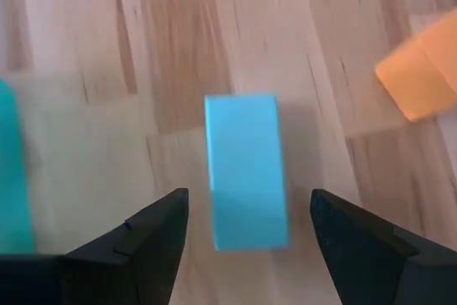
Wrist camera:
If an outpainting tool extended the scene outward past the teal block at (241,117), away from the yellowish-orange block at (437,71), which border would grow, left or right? Left.
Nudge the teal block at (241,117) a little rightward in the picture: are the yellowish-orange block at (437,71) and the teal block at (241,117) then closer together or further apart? Closer together.
